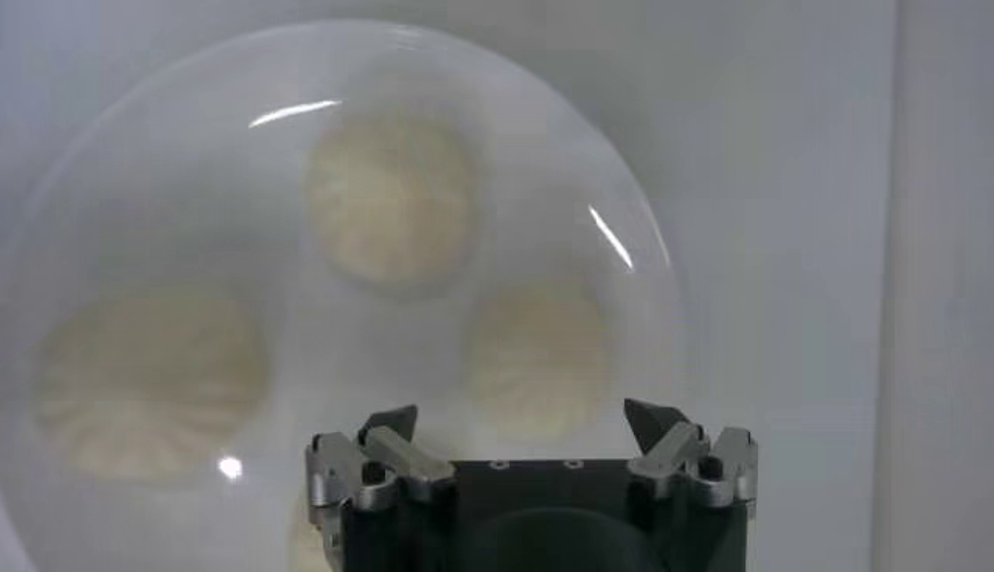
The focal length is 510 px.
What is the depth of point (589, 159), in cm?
27.4
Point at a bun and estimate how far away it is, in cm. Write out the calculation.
Position in the image: (536, 356)
Opposite edges: (538, 280), (538, 439)
Span in the image = 439 - 280 = 159 px
Actual span ≈ 8.7 cm
Distance = focal length · actual span / span in the image = 510 · 8.7 / 159 = 27.9 cm
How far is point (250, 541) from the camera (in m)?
0.236
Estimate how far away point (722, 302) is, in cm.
32.8
